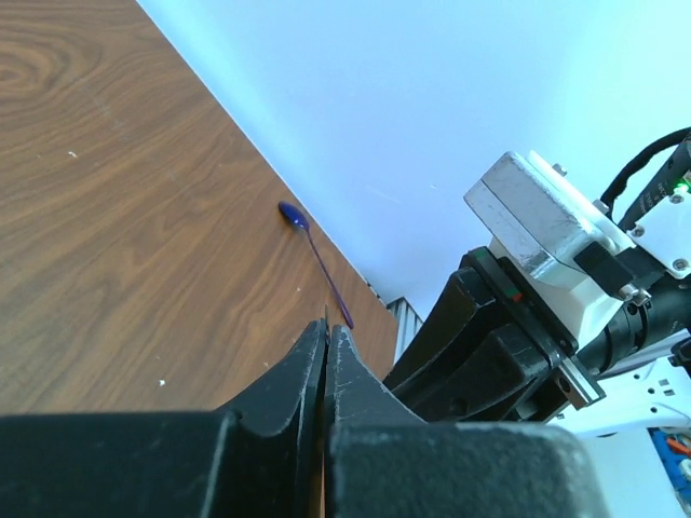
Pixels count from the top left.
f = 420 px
If I'm looking through this camera, how far away is the spoon located at (x=292, y=215)? [m] Reply in plain English. About 0.603 m from the camera.
depth of the point at (x=17, y=123)
[m] Reply in plain English. Maybe 0.339 m.
Between the point at (x=260, y=187) and the point at (x=152, y=233), which is further from where the shot was taken? Reply in plain English. The point at (x=260, y=187) is further.
